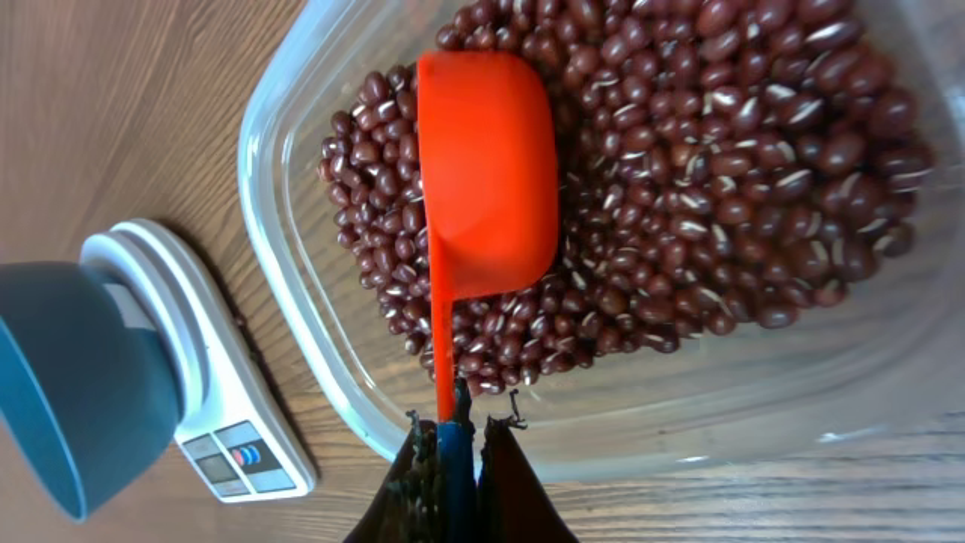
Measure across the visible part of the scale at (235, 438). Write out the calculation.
True size ≈ 21.4 cm
Opposite edges: (120, 223), (268, 498)
Size in pixels = sqrt((268 - 120)^2 + (498 - 223)^2) = 312 px
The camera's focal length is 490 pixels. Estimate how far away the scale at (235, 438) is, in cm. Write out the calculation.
Distance from the camera = focal length * true size / size in pixels = 490 * 21.4 / 312 = 33.6 cm
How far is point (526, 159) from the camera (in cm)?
10.4
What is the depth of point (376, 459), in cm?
27.9
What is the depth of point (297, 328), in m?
0.146
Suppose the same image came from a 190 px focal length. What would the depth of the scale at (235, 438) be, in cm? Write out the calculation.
Distance from the camera = focal length * true size / size in pixels = 190 * 21.4 / 312 = 13.0 cm
